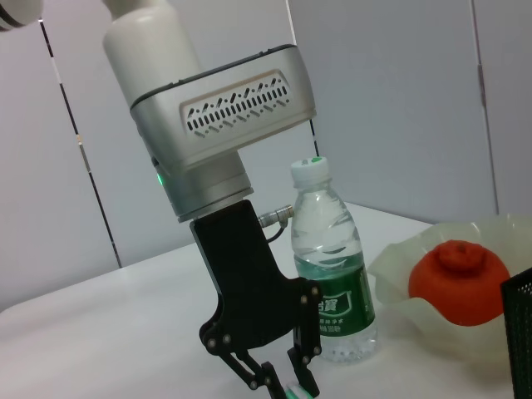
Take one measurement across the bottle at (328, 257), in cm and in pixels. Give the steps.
Real size ≈ 18.2 cm
Endpoints: (309, 158), (349, 362)
Apparent size = √((349 - 309)² + (362 - 158)²) = 208 px
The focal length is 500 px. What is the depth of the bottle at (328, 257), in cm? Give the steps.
Depth = focal length × real size / apparent size = 500 × 18.2 / 208 = 43.8 cm
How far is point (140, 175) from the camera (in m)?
0.857
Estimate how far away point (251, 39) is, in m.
0.891
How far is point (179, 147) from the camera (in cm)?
28.4
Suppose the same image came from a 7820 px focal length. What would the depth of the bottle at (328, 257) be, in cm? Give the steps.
Depth = focal length × real size / apparent size = 7820 × 18.2 / 208 = 684.2 cm
